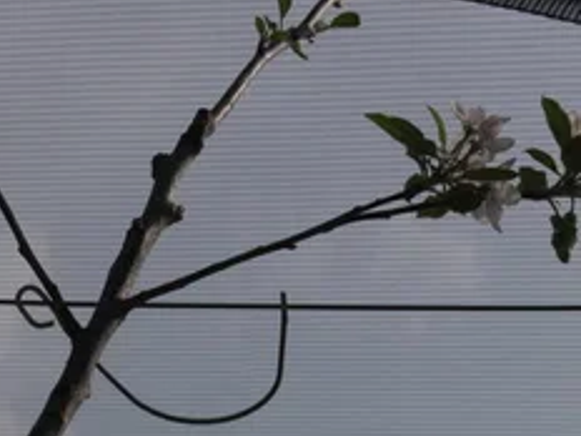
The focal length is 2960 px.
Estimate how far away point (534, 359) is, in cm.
225.2
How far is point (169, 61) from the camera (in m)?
2.227
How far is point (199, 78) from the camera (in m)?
2.225
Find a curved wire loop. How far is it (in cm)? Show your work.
Position in the image: (159, 412)
Edge pixels: (18, 311), (274, 394)
Span in pixels = √((274 - 18)² + (394 - 311)²) = 269 px
Real span ≈ 15.2 cm
Depth = focal length × real span / span in pixels = 2960 × 15.2 / 269 = 167.3 cm
